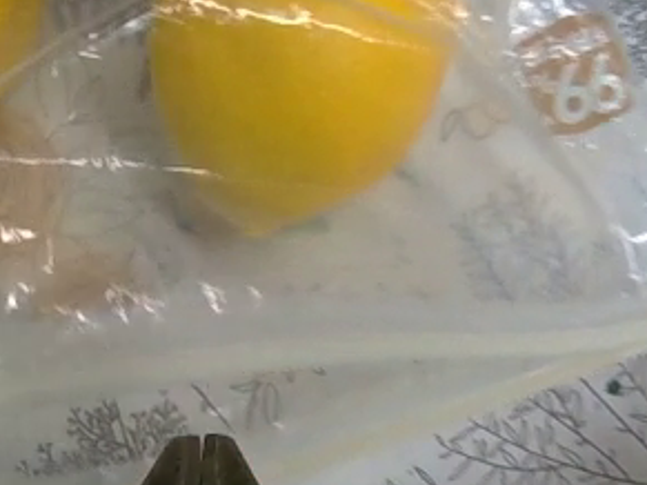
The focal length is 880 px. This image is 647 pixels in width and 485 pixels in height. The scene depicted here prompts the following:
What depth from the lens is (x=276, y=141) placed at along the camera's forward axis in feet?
0.597

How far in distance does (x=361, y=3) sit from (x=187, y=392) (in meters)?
0.099

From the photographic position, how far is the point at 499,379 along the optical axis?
0.223 metres

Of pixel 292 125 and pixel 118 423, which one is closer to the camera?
pixel 292 125

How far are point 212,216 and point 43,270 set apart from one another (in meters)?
0.044

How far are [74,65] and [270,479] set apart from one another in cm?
11.5

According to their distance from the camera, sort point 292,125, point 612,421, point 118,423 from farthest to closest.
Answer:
point 612,421, point 118,423, point 292,125

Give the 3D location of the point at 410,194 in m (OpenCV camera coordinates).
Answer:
(0.022, -0.012, 0.231)

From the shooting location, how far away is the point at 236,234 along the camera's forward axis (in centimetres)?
22.1

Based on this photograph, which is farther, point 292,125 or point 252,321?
point 252,321

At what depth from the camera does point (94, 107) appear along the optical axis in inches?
8.67

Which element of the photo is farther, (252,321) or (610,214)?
(610,214)

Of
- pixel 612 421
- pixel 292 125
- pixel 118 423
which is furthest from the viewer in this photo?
pixel 612 421

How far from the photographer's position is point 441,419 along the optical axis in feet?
0.725

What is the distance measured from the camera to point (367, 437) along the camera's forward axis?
0.217 metres

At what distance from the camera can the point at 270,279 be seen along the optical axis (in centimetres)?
22.0

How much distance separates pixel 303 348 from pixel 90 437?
2.24 inches

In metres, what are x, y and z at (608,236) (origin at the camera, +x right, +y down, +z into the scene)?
(0.073, -0.001, 0.239)

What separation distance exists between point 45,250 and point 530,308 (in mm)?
123

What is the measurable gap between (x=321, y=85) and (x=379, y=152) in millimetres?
21

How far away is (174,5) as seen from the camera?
0.175m

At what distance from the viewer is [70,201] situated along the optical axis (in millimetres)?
214

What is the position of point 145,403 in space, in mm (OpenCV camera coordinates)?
(-43, 39, 208)
